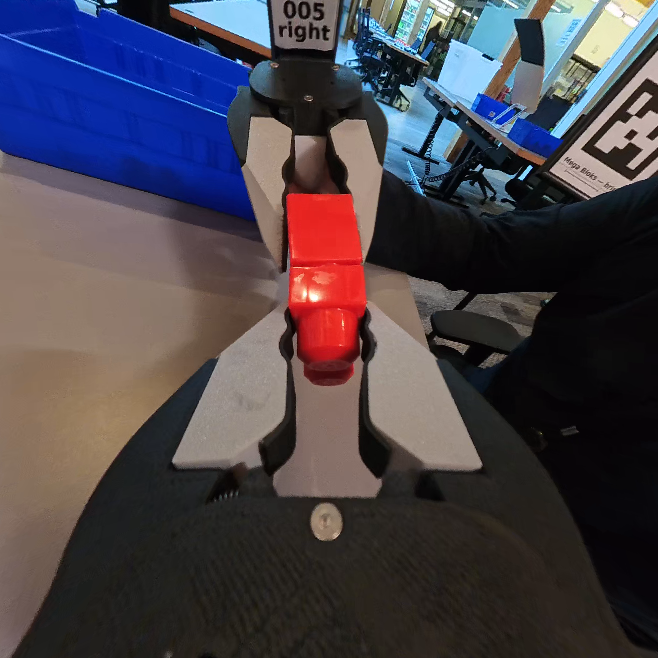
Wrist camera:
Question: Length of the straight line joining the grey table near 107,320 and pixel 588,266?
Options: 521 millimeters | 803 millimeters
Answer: 521 millimeters

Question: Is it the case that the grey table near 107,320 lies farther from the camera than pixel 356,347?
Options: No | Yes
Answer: Yes

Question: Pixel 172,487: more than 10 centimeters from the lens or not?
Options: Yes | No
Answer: No

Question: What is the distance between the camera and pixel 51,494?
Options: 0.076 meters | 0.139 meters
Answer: 0.139 meters

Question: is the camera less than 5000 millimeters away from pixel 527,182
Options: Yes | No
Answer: Yes

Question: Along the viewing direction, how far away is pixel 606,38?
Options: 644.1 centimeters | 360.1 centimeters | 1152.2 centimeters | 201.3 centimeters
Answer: 360.1 centimeters

